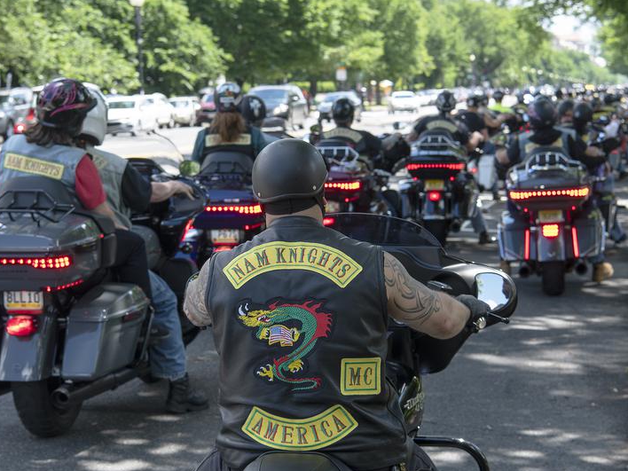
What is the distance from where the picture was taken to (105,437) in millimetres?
6180

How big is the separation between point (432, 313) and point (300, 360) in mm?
455

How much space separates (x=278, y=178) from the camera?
3.28 metres

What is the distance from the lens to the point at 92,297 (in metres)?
5.81

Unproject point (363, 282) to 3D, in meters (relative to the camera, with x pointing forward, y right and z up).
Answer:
(3.17, 0.12, -0.12)

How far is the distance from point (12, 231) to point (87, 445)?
1.22 m

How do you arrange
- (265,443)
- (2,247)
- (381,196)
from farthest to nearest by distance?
(381,196), (2,247), (265,443)

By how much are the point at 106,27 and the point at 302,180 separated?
53221mm

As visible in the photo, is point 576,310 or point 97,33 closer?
point 576,310

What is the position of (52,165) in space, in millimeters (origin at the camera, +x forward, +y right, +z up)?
(5783, -1210, 325)

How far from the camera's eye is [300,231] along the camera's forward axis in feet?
10.7

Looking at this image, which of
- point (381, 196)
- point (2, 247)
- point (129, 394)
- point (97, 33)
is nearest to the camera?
point (2, 247)

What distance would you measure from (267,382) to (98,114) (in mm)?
3295

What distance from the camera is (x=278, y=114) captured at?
40.8 meters

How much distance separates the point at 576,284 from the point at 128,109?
33.3 metres

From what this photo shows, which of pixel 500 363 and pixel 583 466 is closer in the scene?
pixel 583 466

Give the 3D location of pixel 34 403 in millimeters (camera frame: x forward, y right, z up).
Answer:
(5738, -1287, -771)

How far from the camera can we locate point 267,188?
10.8 feet

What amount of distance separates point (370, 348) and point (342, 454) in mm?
282

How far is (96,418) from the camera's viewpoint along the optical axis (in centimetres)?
656

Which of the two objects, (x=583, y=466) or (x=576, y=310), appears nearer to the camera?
(x=583, y=466)

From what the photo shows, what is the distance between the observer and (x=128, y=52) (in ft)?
184

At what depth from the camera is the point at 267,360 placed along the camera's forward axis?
3.14 meters
